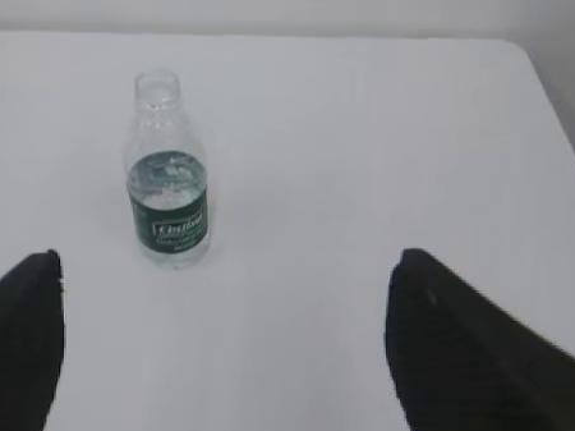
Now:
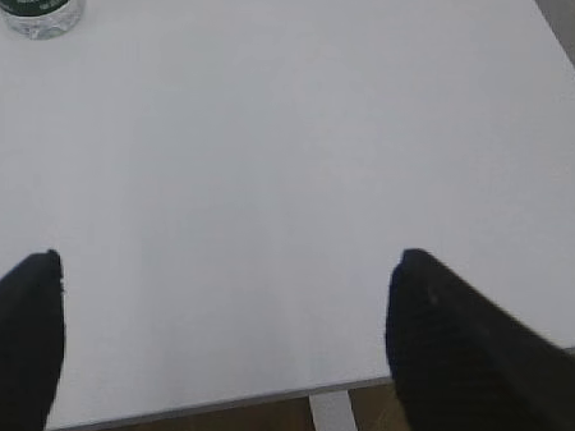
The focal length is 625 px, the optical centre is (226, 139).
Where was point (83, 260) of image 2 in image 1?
out of view
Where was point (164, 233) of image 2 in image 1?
out of view
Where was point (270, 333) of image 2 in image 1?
out of view
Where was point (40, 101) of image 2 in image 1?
[157, 335]
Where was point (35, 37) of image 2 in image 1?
[163, 267]
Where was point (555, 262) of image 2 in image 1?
out of view
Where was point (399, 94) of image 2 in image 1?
hidden
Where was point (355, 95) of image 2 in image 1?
hidden
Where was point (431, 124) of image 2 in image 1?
out of view
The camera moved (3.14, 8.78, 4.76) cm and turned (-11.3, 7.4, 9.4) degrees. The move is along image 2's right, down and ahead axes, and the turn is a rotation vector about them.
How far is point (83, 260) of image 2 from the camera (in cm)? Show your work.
In image 1: out of view, so can't triangulate
Depth by eye ≈ 35.4 cm
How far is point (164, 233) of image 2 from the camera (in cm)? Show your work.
In image 1: out of view, so can't triangulate
Depth by eye ≈ 36.3 cm
